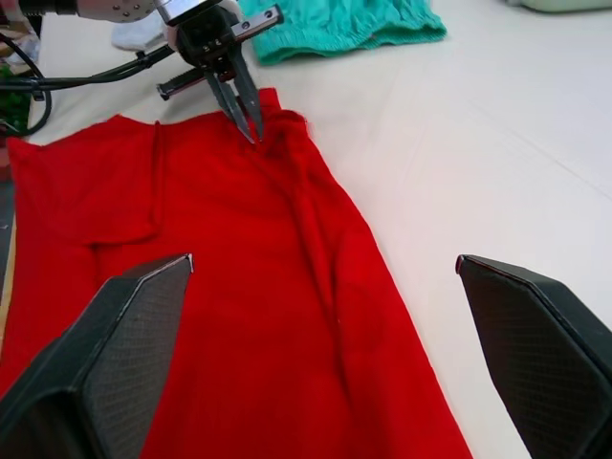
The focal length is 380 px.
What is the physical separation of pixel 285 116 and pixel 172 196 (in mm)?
110

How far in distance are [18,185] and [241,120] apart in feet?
0.554

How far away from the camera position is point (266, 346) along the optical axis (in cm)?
19.6

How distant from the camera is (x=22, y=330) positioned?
0.196m

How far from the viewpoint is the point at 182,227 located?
24.7 cm

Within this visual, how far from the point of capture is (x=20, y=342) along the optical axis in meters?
0.191

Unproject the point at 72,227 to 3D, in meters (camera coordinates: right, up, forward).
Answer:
(-0.152, 0.000, 0.241)

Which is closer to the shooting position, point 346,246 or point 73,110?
point 346,246

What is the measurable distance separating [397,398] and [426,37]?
0.370m

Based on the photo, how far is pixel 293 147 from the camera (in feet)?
0.925

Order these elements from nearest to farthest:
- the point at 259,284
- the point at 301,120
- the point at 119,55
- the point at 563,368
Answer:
1. the point at 563,368
2. the point at 259,284
3. the point at 301,120
4. the point at 119,55

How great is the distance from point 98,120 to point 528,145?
371 mm

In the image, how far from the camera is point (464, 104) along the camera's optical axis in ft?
1.075

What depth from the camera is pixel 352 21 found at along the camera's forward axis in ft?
1.342

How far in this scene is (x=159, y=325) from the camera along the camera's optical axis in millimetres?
80

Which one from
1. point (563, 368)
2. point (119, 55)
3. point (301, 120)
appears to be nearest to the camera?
point (563, 368)

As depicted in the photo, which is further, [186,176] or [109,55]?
[109,55]

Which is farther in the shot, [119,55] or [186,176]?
[119,55]

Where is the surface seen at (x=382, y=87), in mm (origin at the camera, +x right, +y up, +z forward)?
(72, 132, 352)

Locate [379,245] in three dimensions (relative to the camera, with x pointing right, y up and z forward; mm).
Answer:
(47, -12, 243)

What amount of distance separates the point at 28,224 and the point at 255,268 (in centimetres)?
15.5

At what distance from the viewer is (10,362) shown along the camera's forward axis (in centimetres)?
18.4

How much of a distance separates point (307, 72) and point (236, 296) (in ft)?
0.843
